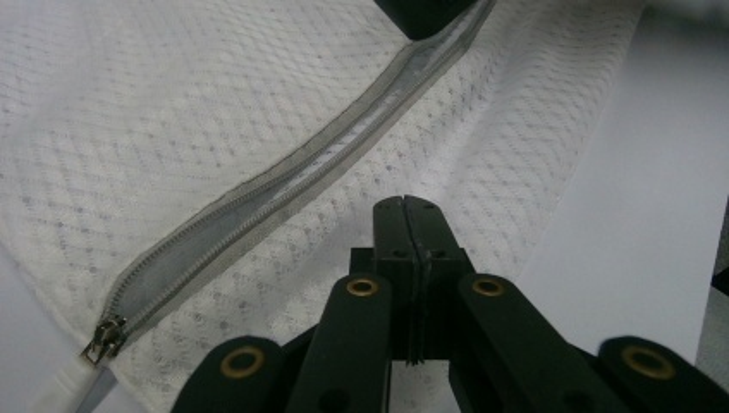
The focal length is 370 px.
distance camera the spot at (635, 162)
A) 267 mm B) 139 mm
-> B) 139 mm
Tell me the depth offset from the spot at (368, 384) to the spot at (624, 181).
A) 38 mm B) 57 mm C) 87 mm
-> C) 87 mm
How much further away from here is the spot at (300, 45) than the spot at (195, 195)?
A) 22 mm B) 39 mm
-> B) 39 mm
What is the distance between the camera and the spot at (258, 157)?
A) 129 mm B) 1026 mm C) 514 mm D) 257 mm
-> A) 129 mm
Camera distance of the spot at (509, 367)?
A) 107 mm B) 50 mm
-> B) 50 mm
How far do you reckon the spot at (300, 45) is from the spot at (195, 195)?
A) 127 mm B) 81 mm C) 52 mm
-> B) 81 mm
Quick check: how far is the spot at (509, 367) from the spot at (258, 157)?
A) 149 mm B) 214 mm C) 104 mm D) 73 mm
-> C) 104 mm
